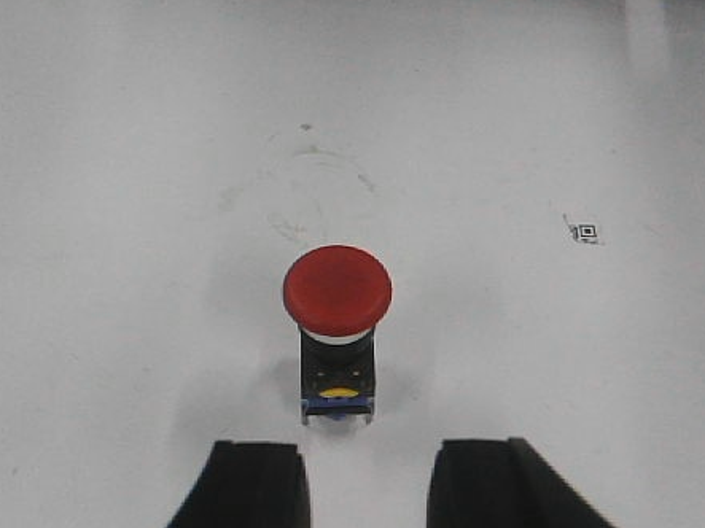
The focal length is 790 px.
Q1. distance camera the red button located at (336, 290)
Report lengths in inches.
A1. The red button located at (336, 290) sits 10.7 inches from the camera.

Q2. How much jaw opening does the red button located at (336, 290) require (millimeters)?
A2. Side to side, the width of the red button located at (336, 290) is about 37 millimeters.

